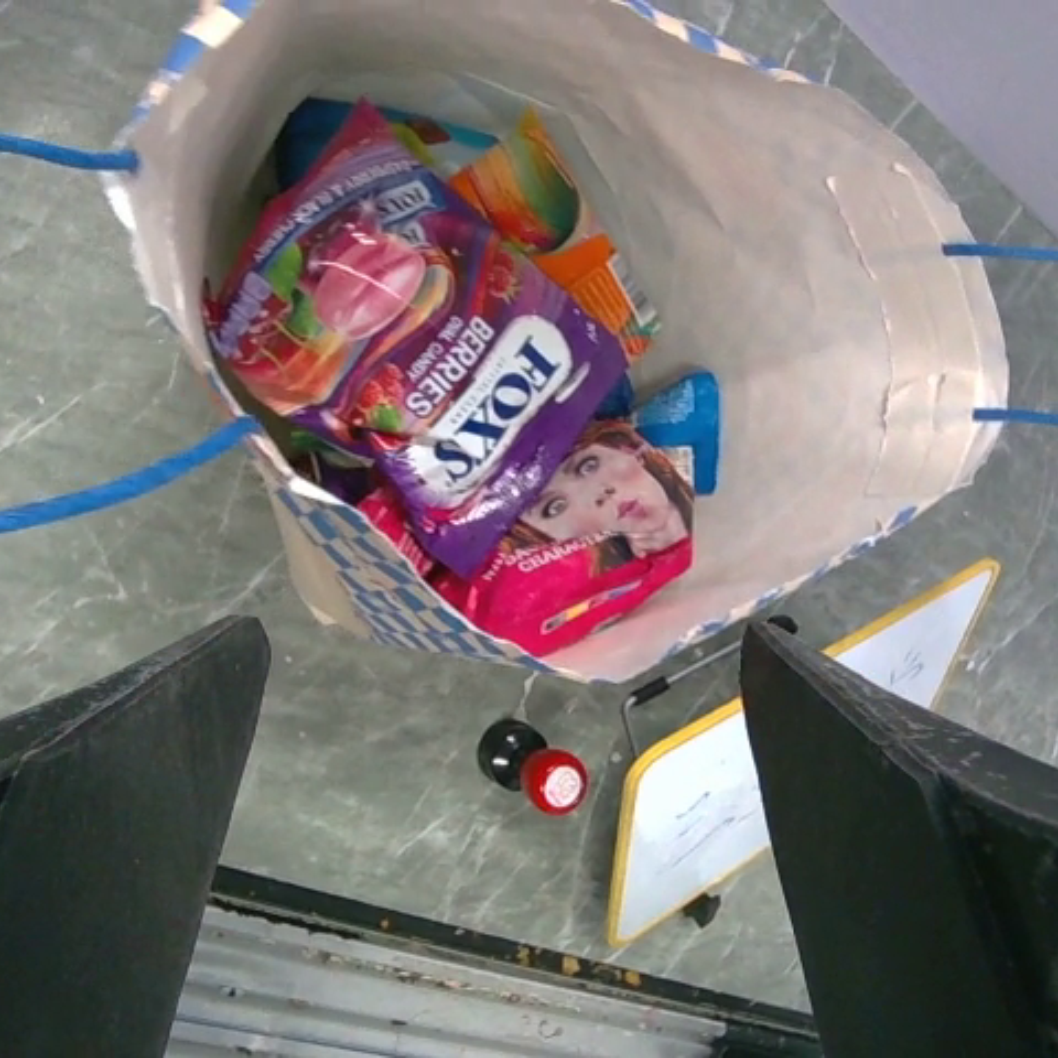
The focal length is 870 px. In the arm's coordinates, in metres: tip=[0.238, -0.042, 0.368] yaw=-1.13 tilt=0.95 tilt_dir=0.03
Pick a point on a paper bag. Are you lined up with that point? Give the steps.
Paper bag: pixel (781, 230)
Going straight down, the gripper lands at: (228, 555)
Error right in the image: about 0.210 m
Error up in the image: about 0.149 m
Image right, in the arm's axes = (cos(yaw), sin(yaw)) = (cos(-1.13), sin(-1.13)) = (0.427, -0.904)
Image up, in the arm's axes = (-sin(yaw), cos(yaw)) = (0.904, 0.427)
Move = error right * image right + error up * image up = 0.210 * (0.427, -0.904) + 0.149 * (0.904, 0.427) = (0.224, -0.126) m
Goal = tip + move = (0.238, -0.042) + (0.224, -0.126) = (0.462, -0.168) m
Length of the move = sqrt(0.224^2 + (-0.126)^2) = 0.257 m
Lined up (within 0.02 m)? 0.257 >= 0.02, so no
